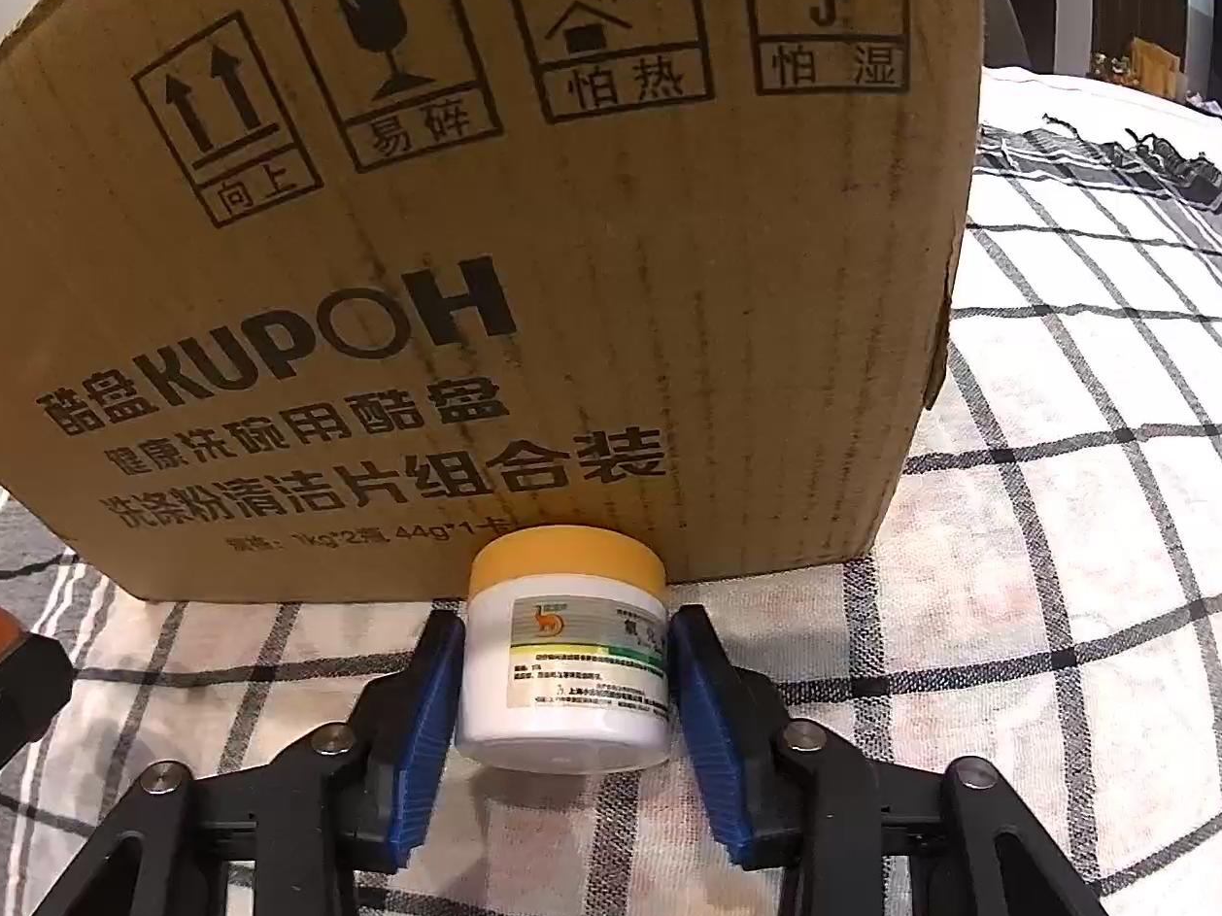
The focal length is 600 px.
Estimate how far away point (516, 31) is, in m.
0.046
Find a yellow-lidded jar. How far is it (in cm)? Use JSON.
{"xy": [567, 657], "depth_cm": 9.4}
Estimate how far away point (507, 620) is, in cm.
9.9
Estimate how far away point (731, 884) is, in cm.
9.3
